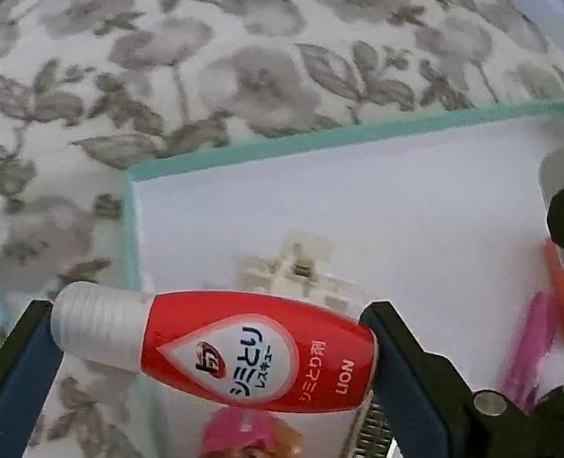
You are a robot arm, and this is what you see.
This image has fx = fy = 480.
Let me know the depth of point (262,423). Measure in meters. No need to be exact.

Close to 0.19 meters.

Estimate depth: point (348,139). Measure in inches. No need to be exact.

Somewhere near 10 inches.

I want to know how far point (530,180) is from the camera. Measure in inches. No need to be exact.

About 11 inches from the camera.

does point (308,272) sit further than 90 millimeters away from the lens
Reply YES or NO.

YES.

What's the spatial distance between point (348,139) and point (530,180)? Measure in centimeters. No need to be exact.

Approximately 13 centimeters.

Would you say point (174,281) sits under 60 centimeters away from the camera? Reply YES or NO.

YES.

